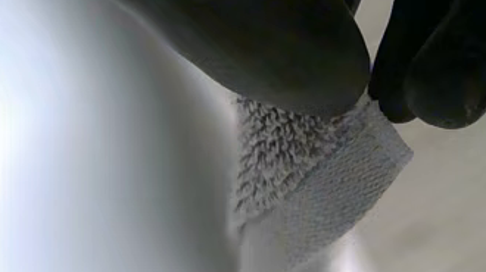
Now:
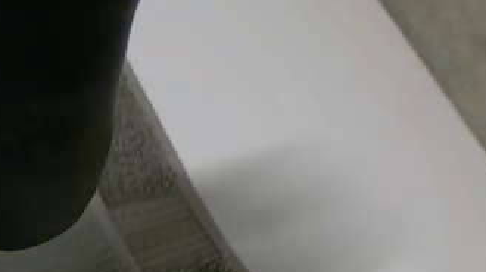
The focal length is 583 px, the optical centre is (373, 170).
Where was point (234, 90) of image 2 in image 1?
out of view
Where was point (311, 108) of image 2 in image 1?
out of view
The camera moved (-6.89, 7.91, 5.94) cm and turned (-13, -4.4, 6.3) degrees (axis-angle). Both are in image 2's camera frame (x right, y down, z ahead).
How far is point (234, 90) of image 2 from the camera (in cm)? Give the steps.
Same point in image 1: out of view, so can't triangulate
Depth by eye ~ 34.5 cm
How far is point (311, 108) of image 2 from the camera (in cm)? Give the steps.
Same point in image 1: out of view, so can't triangulate
Depth by eye ~ 39.6 cm
